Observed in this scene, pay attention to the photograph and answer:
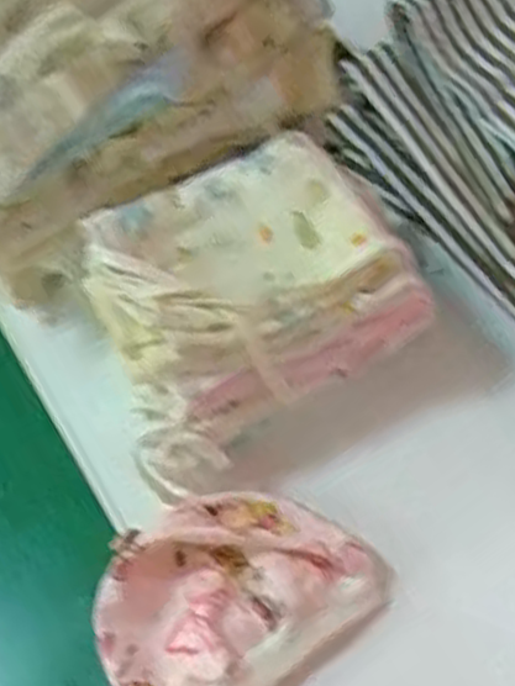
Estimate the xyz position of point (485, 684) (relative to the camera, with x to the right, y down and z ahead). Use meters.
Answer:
(0.125, 0.187, 0.490)

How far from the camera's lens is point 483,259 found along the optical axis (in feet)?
1.736

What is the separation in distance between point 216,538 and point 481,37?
341 millimetres

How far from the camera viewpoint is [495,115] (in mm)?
555

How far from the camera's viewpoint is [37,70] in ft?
1.656

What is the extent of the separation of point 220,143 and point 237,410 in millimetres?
180

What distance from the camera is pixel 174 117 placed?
1.791ft

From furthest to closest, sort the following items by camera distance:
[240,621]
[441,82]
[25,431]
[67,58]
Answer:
[25,431] > [441,82] > [67,58] > [240,621]

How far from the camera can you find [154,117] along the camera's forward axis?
53.7 centimetres

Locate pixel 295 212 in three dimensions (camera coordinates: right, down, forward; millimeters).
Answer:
(20, -69, 495)

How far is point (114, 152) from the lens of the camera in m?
0.535

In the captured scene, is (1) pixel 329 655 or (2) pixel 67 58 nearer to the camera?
(1) pixel 329 655

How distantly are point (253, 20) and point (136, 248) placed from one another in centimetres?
17.6

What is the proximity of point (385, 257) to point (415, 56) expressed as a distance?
0.172 m

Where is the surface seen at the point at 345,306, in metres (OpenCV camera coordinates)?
(0.045, -0.018, 0.474)

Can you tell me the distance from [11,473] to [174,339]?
0.970ft

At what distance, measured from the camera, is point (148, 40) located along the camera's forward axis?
0.518 m

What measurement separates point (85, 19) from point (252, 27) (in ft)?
0.343

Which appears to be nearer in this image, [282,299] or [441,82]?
[282,299]

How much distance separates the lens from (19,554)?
72.7 centimetres

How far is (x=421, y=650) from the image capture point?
50.0 cm

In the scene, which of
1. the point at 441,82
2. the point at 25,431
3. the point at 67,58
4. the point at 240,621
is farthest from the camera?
the point at 25,431

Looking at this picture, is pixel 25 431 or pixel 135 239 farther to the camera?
pixel 25 431
